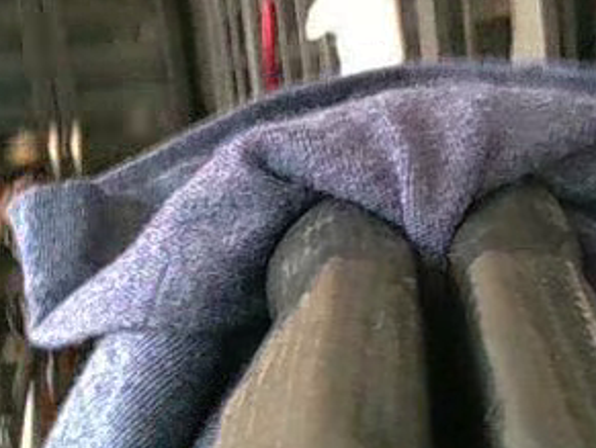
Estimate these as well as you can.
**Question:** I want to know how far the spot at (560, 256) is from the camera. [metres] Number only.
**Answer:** 0.075

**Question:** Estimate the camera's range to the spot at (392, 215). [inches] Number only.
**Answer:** 3.3

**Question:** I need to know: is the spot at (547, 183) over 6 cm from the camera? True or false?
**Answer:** true

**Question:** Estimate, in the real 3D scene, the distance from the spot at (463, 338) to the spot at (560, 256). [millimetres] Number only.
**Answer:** 12

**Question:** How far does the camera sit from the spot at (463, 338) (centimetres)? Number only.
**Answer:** 7.1

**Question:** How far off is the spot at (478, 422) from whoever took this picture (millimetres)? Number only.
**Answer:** 64

